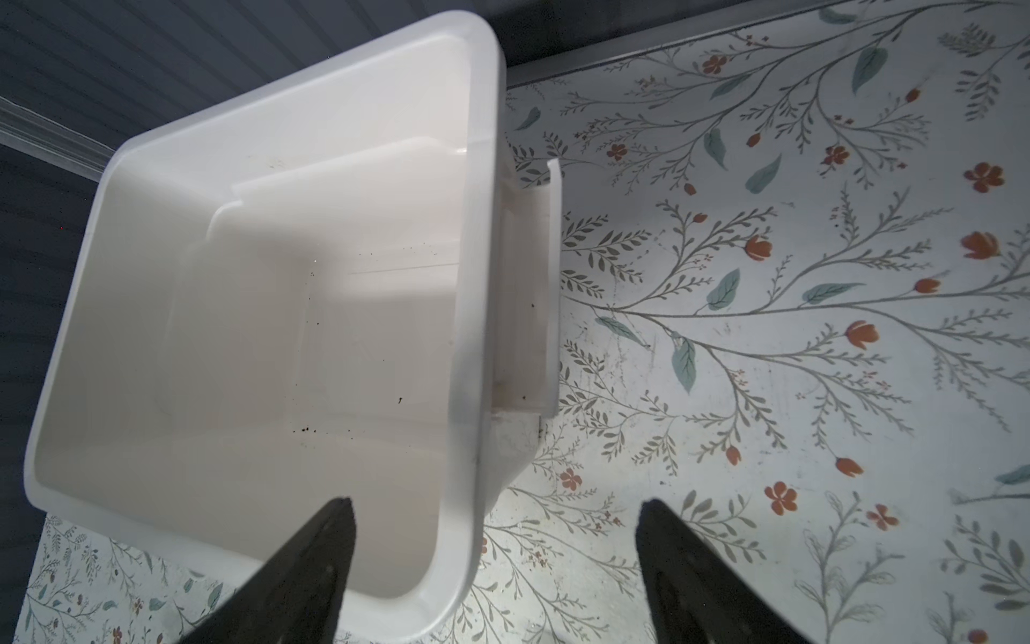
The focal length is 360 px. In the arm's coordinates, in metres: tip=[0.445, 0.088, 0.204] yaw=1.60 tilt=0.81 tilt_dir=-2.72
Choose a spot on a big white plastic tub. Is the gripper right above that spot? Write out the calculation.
Big white plastic tub: at (309, 334)
Spot straight below the gripper: (589, 455)
Offset right in the picture ≈ -0.291 m
Offset up in the picture ≈ 0.111 m
Picture right, in the arm's axes = (cos(yaw), sin(yaw)) = (cos(1.60), sin(1.60)) = (-0.029, 1.000)
Picture up, in the arm's axes = (-sin(yaw), cos(yaw)) = (-1.000, -0.029)
Move = offset right × picture right + offset up × picture up = -0.291 × (-0.029, 1.000) + 0.111 × (-1.000, -0.029) = (-0.103, -0.294) m
New position = tip + move = (0.445, 0.088) + (-0.103, -0.294) = (0.342, -0.206) m
Distance to move = √((-0.103)² + (-0.294)²) = 0.312 m
Lined up (within 0.02 m)? 0.312 ≥ 0.02, so no
